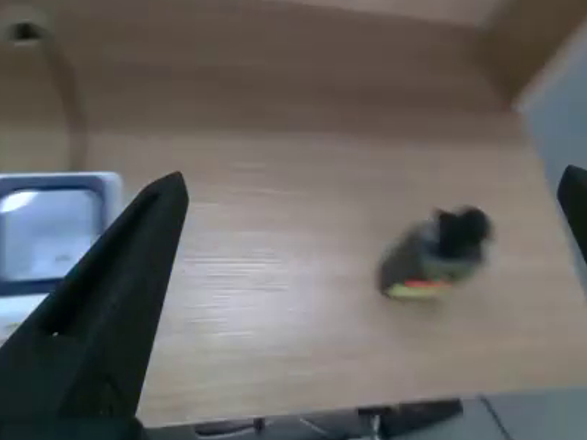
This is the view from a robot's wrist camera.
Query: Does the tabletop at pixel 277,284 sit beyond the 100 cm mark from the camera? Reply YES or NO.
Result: NO
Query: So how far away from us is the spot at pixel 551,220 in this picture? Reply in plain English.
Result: The camera's distance to the spot at pixel 551,220 comes out to 55.7 cm.
